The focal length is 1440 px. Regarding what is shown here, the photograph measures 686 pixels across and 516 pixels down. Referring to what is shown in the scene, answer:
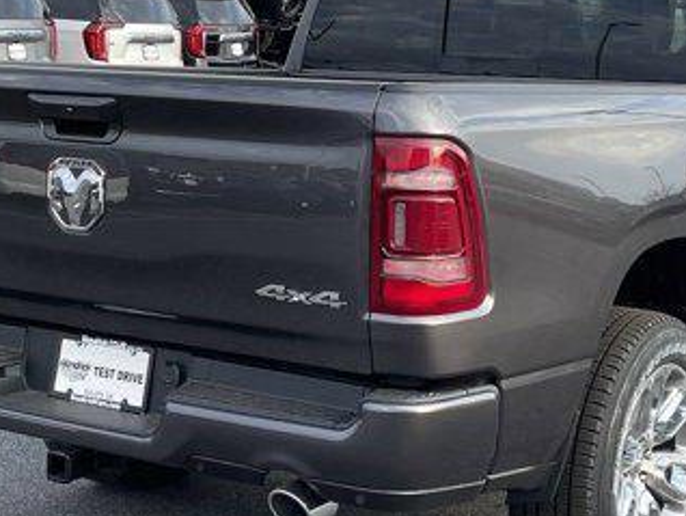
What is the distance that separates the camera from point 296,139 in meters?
3.19

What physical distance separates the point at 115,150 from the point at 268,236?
49 centimetres

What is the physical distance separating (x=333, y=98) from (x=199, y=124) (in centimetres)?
36

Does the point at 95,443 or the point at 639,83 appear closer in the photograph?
the point at 95,443

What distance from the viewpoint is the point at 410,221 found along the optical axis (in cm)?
309

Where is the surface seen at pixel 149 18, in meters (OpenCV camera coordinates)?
(-1.93, -2.40, 14.42)

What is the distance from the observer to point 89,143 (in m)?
3.51

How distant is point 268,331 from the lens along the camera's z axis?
3273 mm

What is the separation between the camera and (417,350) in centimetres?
309

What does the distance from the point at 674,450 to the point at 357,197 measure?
4.80 feet

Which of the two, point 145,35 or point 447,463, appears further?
point 145,35

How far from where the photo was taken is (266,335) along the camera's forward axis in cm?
329

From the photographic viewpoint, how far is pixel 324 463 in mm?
3181

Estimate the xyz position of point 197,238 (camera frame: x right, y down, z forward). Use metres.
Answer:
(-0.34, -0.05, 3.35)

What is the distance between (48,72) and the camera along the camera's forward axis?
12.0 ft

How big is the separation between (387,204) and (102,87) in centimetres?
83

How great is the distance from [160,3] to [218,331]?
1165cm

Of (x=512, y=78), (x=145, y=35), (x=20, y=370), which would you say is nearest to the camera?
(x=20, y=370)

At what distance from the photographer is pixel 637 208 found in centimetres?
365

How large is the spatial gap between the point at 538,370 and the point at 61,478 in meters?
1.48

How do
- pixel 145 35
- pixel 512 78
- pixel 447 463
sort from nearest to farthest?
pixel 447 463, pixel 512 78, pixel 145 35

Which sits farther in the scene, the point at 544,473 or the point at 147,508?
the point at 147,508

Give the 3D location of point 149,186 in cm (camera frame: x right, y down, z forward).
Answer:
(-45, -17, 341)
